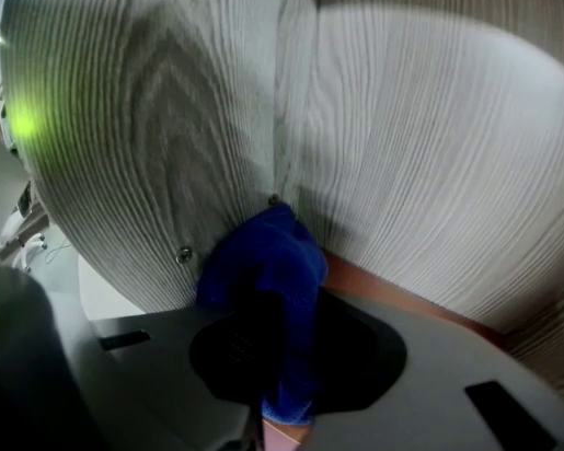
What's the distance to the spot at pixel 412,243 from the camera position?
approx. 9.1 centimetres
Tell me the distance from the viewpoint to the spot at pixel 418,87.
approx. 4.7 centimetres
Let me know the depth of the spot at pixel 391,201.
approx. 8.8 centimetres
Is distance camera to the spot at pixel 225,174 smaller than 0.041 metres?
no
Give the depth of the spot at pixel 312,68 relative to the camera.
approx. 7.5 centimetres
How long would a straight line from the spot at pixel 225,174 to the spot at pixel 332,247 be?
approx. 10.9 centimetres
